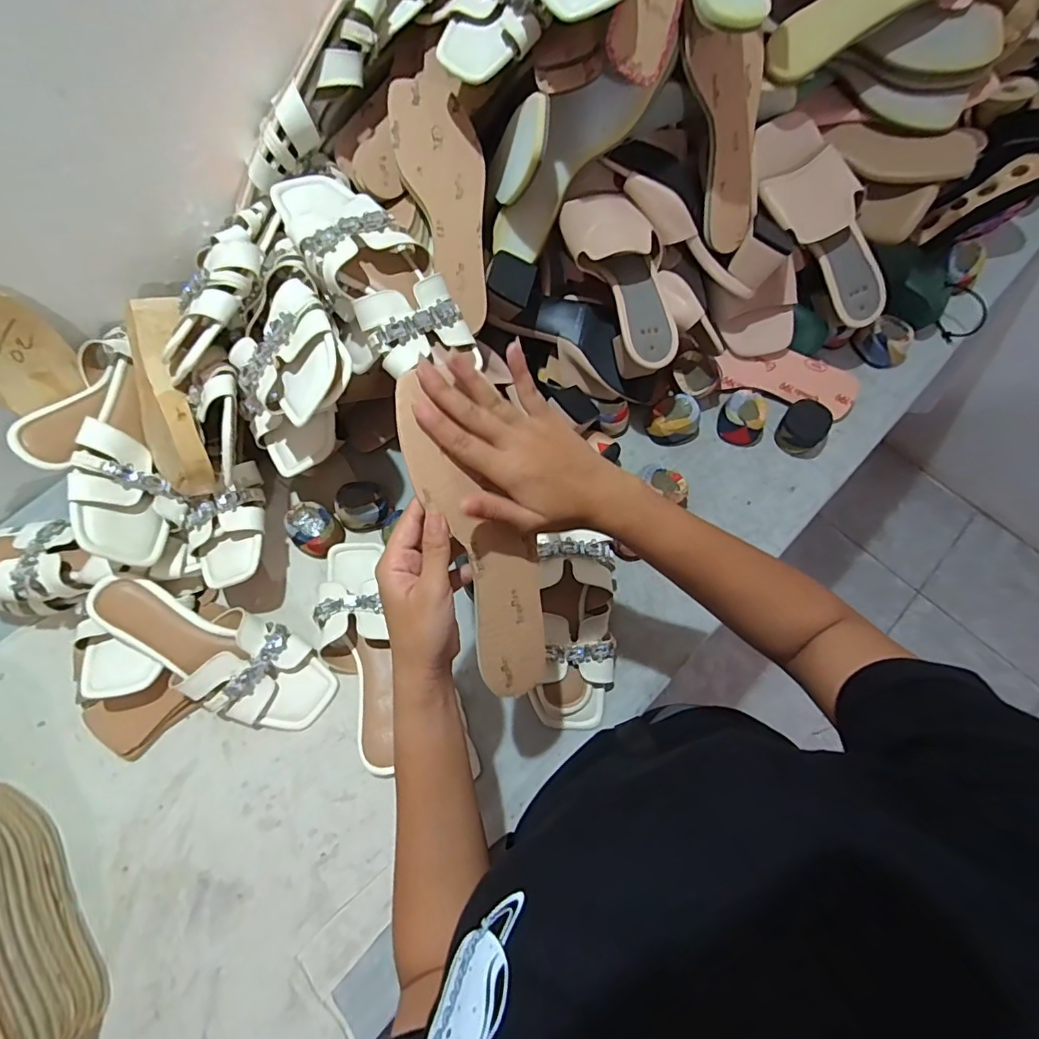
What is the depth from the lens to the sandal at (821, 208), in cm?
56.0
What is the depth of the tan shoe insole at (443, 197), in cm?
51.1
